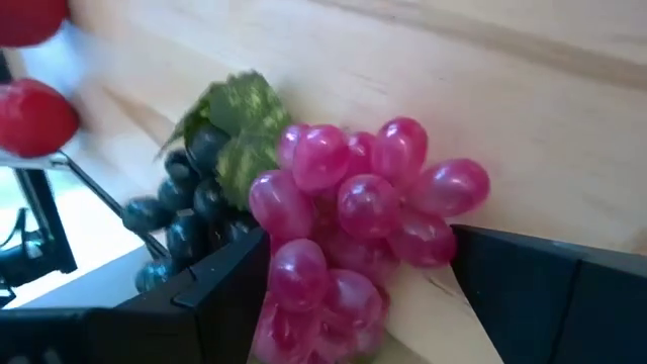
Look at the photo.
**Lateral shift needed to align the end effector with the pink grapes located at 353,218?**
0.4 cm left

